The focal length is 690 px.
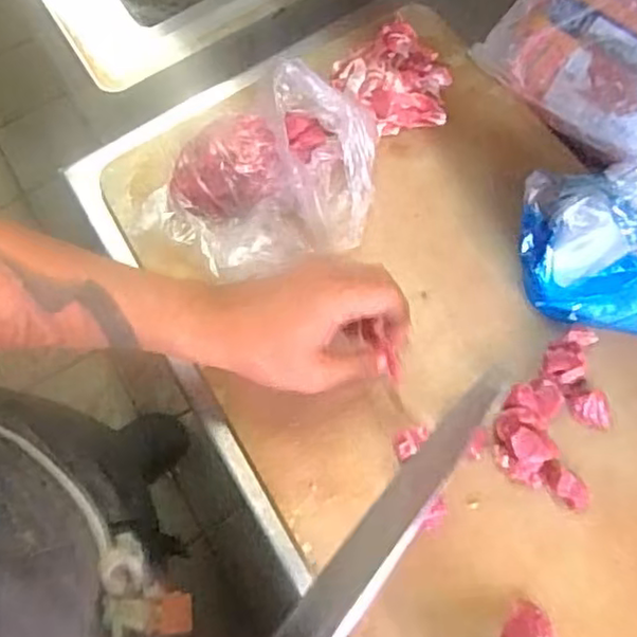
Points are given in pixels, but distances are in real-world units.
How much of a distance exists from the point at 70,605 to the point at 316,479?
178 mm

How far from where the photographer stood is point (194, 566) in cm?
57.0

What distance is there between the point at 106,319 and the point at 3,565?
14.0cm

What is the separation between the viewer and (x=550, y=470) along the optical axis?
49.0 centimetres

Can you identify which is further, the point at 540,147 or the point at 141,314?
the point at 540,147

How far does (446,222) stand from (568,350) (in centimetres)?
13.0

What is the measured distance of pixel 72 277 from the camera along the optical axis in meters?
0.413

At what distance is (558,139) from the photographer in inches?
23.37

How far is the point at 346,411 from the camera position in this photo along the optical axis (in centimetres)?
51.2

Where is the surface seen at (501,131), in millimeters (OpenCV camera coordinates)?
(158, -165, 591)

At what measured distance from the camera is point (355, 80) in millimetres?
565

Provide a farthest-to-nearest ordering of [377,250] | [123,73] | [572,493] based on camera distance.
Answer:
[123,73] → [377,250] → [572,493]

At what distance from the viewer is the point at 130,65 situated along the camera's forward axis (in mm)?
645

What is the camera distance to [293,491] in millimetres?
492

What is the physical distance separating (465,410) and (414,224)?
0.563 ft

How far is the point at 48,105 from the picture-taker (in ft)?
5.313

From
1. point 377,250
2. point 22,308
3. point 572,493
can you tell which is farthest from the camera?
point 377,250

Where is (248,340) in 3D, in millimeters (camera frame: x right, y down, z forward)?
(-45, 10, 438)

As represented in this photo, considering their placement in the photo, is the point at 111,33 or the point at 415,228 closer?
the point at 415,228

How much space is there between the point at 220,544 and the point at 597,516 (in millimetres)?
274

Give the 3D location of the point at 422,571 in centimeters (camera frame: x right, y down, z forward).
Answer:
(6.4, 15.5, 48.9)

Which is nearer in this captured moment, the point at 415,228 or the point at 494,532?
the point at 494,532

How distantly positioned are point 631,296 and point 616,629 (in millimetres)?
210
